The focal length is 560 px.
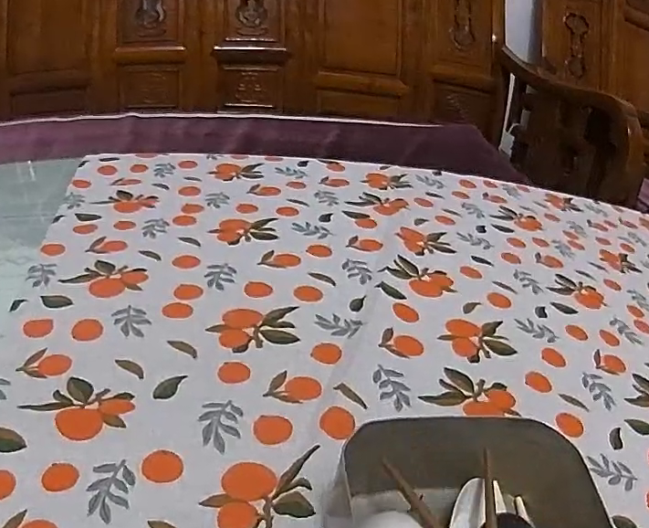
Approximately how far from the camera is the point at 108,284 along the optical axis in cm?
39.5

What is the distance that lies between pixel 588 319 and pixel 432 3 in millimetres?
1014

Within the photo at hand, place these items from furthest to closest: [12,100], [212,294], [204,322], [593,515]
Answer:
1. [12,100]
2. [212,294]
3. [204,322]
4. [593,515]

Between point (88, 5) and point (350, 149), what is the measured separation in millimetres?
683

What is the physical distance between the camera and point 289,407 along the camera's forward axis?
311 mm

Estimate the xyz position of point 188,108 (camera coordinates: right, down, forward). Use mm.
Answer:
(-288, -360, 1210)

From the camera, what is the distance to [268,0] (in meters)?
1.178

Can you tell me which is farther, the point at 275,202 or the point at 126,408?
the point at 275,202

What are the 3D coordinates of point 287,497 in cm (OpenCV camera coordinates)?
(-1.6, 11.3, 25.7)

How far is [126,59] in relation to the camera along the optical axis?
1.163 m

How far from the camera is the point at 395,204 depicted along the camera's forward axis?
0.583 meters

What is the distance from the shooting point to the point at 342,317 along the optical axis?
394mm

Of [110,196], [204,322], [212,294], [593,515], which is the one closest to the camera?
[593,515]

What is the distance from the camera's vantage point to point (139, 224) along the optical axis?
0.480 metres

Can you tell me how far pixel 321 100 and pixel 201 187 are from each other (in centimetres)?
76.1

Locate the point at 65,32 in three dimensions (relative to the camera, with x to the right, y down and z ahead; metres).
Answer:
(-0.552, -0.566, 1.122)

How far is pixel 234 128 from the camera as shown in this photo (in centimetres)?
108.9

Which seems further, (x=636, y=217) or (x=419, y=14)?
(x=419, y=14)

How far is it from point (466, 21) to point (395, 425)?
124.3cm

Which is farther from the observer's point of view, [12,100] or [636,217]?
[12,100]

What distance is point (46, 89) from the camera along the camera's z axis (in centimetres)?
114.9

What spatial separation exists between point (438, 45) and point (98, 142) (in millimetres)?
791

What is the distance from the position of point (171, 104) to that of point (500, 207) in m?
0.837
